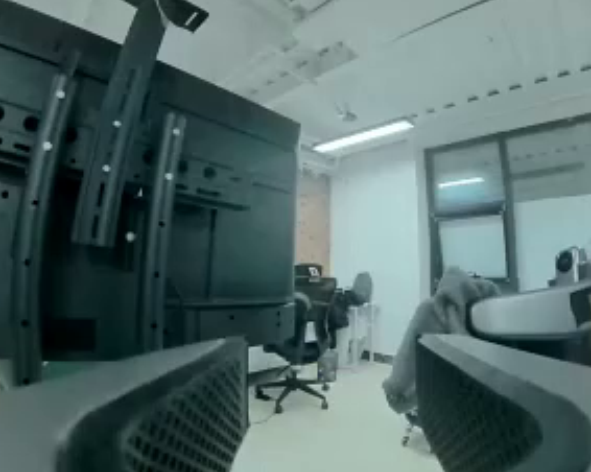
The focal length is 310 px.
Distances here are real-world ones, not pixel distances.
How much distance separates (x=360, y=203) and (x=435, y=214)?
105.1 centimetres

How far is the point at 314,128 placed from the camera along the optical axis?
3.592 metres

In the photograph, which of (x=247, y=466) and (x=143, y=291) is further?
(x=247, y=466)

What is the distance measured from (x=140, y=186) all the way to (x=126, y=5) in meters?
2.065

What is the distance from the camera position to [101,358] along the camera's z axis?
1.874 ft

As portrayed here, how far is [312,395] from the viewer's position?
2.807 metres

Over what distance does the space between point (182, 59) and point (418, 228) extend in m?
3.121

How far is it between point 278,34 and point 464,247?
300.0 centimetres

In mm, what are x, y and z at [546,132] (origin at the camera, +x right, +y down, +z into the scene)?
(2766, -1075, 2726)

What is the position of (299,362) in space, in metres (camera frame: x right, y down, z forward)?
(0.021, 1.015, 2.502)

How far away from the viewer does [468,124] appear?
3223mm

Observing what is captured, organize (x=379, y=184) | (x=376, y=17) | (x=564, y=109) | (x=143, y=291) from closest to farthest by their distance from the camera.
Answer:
1. (x=143, y=291)
2. (x=376, y=17)
3. (x=564, y=109)
4. (x=379, y=184)

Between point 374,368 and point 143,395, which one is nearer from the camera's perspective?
point 143,395

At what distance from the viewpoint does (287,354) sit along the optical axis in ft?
8.225

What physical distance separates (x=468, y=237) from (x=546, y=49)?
2166mm

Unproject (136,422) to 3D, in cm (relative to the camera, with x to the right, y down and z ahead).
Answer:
(-4.0, 4.8, 7.3)

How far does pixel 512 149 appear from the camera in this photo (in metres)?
3.004

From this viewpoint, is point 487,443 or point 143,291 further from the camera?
point 143,291

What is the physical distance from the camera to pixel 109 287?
1.950 ft

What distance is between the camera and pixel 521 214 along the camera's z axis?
115.32 inches

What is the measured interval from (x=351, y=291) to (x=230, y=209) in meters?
2.879

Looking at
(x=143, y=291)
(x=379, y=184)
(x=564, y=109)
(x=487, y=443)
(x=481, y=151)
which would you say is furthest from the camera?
(x=379, y=184)

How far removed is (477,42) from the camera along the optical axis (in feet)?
6.575
